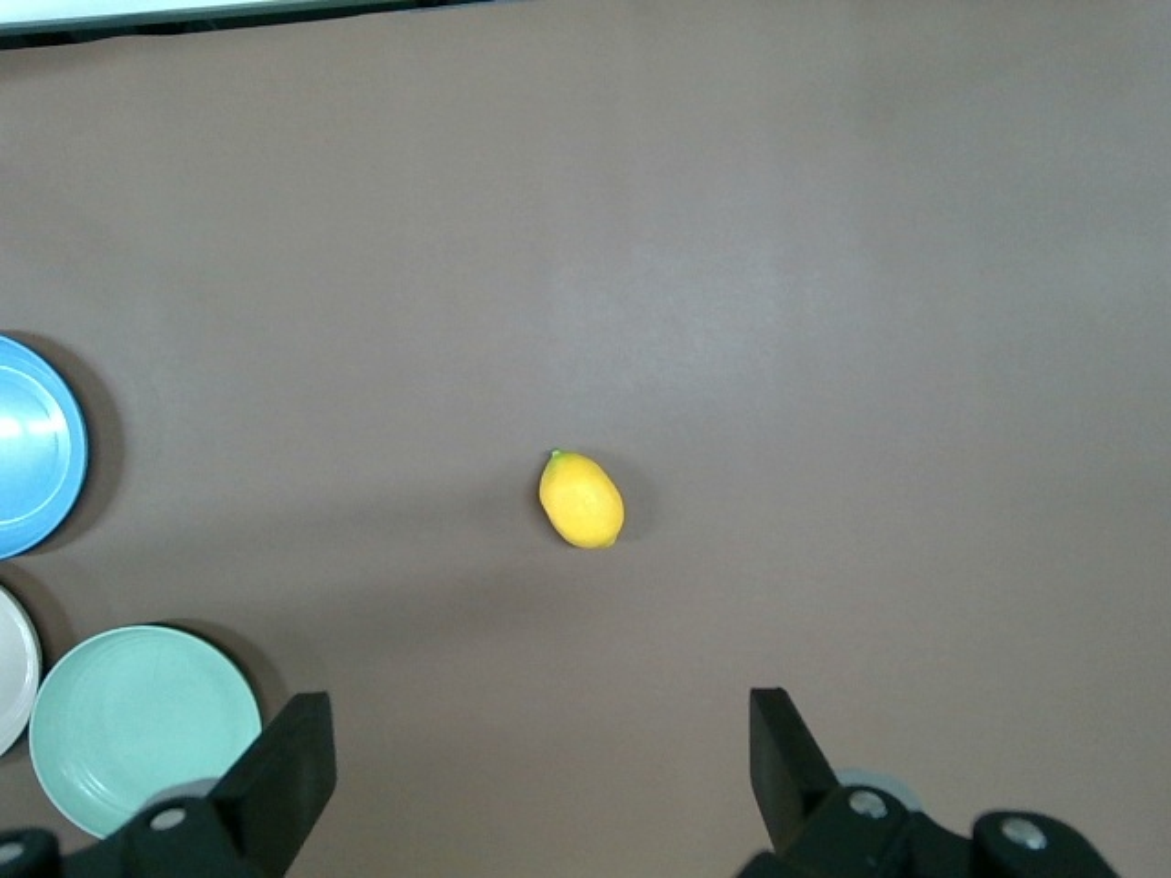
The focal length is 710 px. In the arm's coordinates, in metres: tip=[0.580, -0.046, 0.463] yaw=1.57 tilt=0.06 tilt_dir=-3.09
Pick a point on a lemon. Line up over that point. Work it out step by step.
Lemon: at (579, 494)
Going straight down, the gripper lands at: (574, 488)
Gap right in the picture ≈ 0.004 m
Gap up in the picture ≈ -0.005 m
Picture right, in the arm's axes = (cos(yaw), sin(yaw)) = (cos(1.57), sin(1.57)) = (0.001, 1.000)
Picture up, in the arm's axes = (-sin(yaw), cos(yaw)) = (-1.000, 0.001)
Move = gap right × picture right + gap up × picture up = 0.004 × (0.001, 1.000) + (-0.005) × (-1.000, 0.001) = (0.005, 0.004) m
Target = tip + move = (0.580, -0.046) + (0.005, 0.004) = (0.585, -0.042) m
Length of the move = √(0.005² + 0.004²) = 0.006 m
Lined up to begin with (within 0.02 m)? 0.006 < 0.02, so yes
